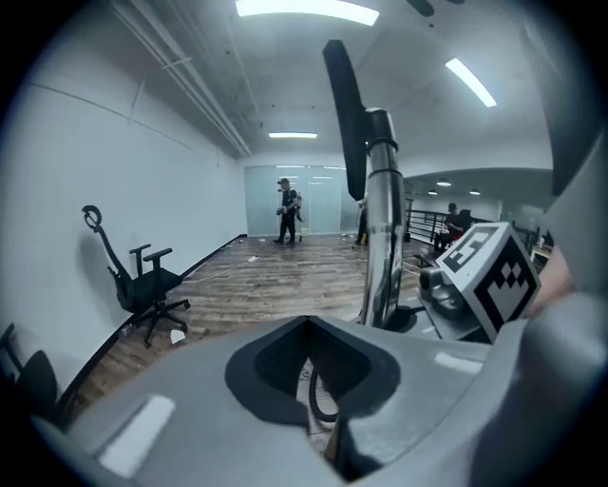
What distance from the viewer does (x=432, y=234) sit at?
3583mm

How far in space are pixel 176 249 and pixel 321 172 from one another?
467.7cm

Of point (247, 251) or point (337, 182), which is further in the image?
point (337, 182)

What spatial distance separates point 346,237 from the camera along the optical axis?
464.3cm

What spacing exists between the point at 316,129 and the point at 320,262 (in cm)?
433.8

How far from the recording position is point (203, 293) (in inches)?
61.56

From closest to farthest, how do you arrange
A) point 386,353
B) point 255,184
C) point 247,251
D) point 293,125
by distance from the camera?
point 386,353
point 247,251
point 293,125
point 255,184

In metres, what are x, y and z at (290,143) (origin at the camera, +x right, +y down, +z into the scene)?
(-0.562, -3.447, 4.326)

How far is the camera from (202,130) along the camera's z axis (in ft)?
6.992

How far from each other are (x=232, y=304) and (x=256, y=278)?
63.0 centimetres

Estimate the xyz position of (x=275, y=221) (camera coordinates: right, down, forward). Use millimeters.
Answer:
(-1079, -790, 4955)

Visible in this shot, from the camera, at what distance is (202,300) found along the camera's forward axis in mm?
1437

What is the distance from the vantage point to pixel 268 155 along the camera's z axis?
4360mm

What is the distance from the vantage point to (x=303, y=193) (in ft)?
15.852

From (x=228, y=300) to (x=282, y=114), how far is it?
4.622 metres

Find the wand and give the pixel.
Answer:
[384,228]

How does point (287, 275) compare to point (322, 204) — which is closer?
point (287, 275)

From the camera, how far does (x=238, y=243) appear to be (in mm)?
3999
